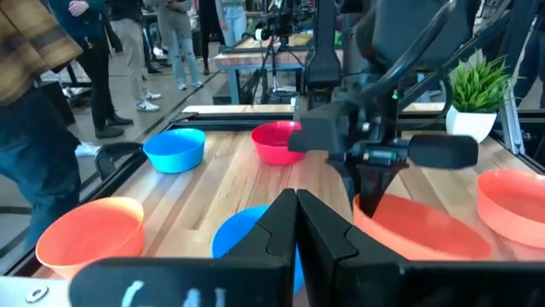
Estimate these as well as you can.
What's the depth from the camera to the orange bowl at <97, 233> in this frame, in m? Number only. 0.384
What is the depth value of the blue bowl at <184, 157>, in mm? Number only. 511
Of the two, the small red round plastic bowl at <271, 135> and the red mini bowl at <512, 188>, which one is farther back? small red round plastic bowl
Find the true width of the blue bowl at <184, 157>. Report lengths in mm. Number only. 111
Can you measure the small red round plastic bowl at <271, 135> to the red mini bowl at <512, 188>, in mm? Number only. 414
